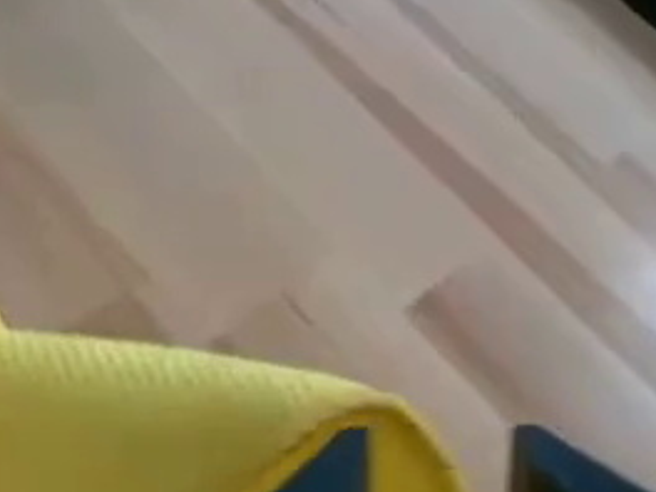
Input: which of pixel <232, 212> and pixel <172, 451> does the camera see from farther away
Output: pixel <232, 212>
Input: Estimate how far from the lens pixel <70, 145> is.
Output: 21.4 cm
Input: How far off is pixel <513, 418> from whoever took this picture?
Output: 20.2 cm
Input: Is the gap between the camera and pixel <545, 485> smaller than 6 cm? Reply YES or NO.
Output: NO
